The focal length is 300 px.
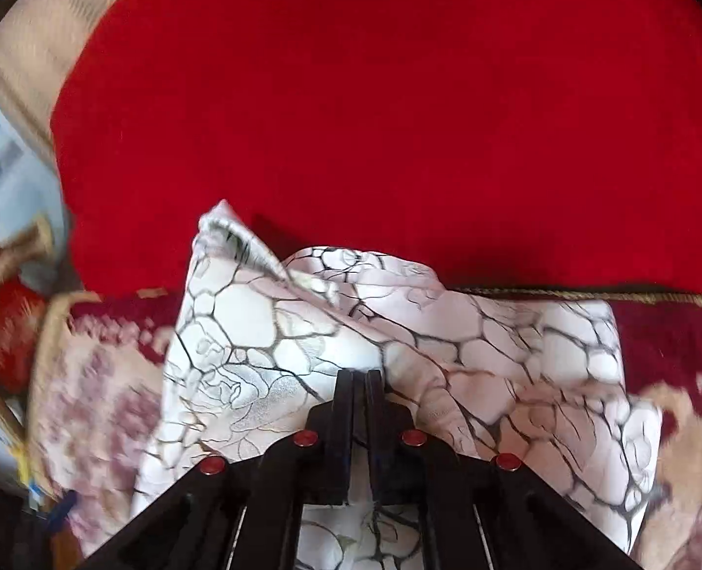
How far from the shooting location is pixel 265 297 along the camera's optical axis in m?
0.126

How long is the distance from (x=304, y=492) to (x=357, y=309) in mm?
89

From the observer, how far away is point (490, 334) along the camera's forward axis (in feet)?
0.431

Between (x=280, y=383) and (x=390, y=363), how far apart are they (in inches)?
1.73

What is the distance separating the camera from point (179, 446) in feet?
0.332

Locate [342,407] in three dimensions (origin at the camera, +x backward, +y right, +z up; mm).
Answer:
(-84, -2, -36)

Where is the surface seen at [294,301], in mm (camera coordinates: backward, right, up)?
(-125, -24, -7)

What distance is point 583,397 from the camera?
4.24 inches

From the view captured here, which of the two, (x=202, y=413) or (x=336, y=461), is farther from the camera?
(x=202, y=413)

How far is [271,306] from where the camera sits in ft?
0.409

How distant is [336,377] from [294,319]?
0.097ft

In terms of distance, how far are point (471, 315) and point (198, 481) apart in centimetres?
12.8

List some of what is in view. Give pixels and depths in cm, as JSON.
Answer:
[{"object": "white garment", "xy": [449, 347], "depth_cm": 12.3}]

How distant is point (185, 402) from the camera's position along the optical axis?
12.0 cm

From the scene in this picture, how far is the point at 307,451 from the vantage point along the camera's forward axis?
64 millimetres

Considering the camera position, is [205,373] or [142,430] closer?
[205,373]

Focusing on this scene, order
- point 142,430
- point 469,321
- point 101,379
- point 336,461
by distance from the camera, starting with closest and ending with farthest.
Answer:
1. point 336,461
2. point 469,321
3. point 142,430
4. point 101,379

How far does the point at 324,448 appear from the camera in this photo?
0.225 ft
